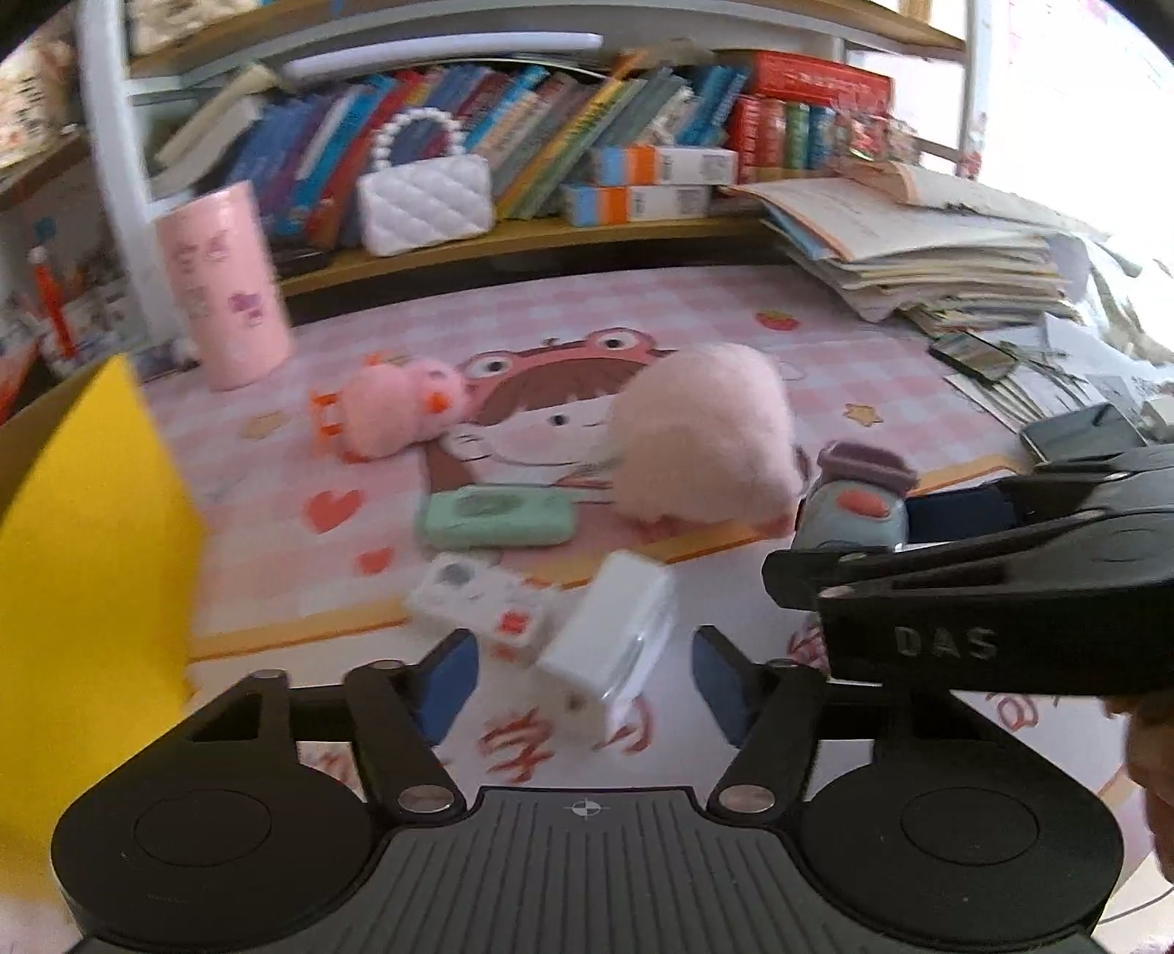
Which is shorter in length in real life, the pink plush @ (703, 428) or the white quilted handbag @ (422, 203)?
Answer: the pink plush
The pink plush is the target. Does the white quilted handbag need to go farther from the camera or closer to it to reach it? Answer with one word.
Answer: closer
hey, quick one: which side does the pink cylinder need to scoot toward to be centred horizontally in the picture?
Answer: right
Considering only the image's vertical axis, to reach the pink plush, which way does the white quilted handbag need to move?
Answer: down
Which way in the image, up or down, should the robot move the pink cylinder to put it at the pink plush?
Answer: down
In the photo, is the pink plush further right or further left than the pink cylinder?
Answer: right
Which horizontal direction in the frame leads the pink plush to the white quilted handbag?
Answer: left
Compared with the pink plush, is the pink cylinder farther from the camera or closer to it?
Answer: farther
